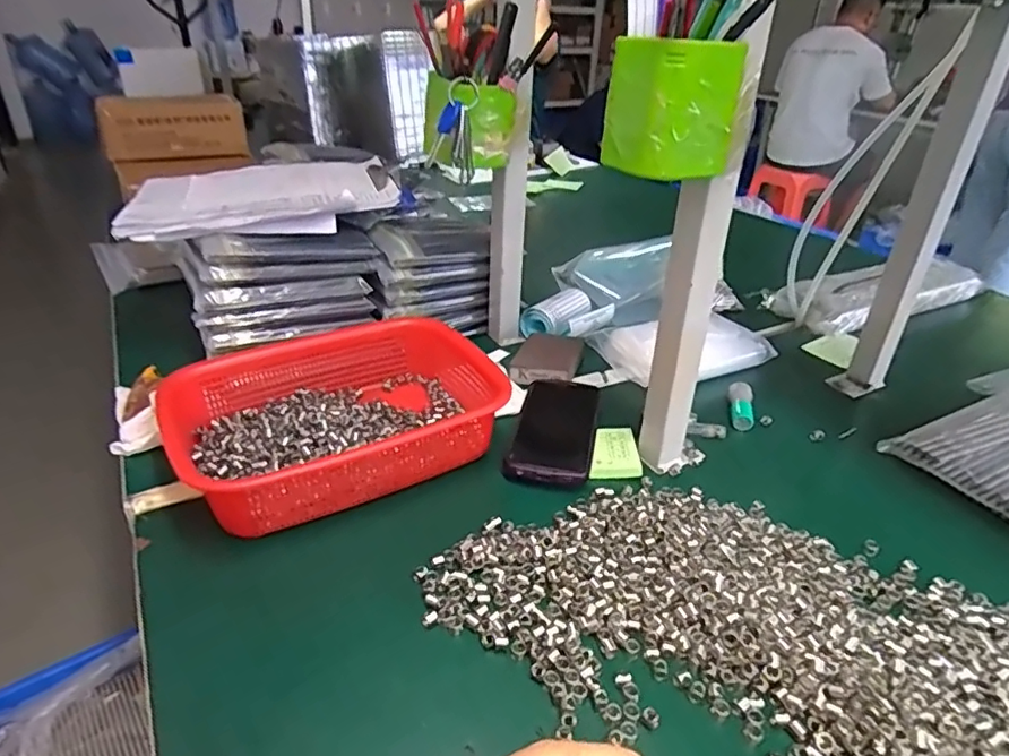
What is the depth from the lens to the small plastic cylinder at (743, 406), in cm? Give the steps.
Edges: (739, 381), (742, 432)
Physical size across the line of sight ≈ 5.4 cm
Apparent size = √((742 - 739)² + (432 - 381)²) = 51 px
Focal length ≈ 630 px
Depth = focal length × physical size / apparent size = 630 × 5.4 / 51 = 66.7 cm
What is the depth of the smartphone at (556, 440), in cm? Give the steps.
Edges: (563, 381), (545, 485)
Physical size across the line of sight ≈ 10.5 cm
Apparent size = √((563 - 545)² + (485 - 381)²) = 106 px
Depth = focal length × physical size / apparent size = 630 × 10.5 / 106 = 62.4 cm
